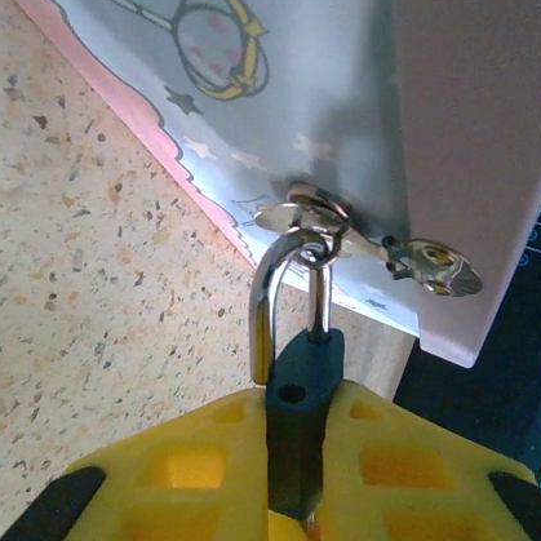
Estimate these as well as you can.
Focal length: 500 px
Question: Can you tell which is nearer the fingertips, the box at column 262, row 38 or the padlock at column 301, row 373?
A) the padlock B) the box
Answer: A

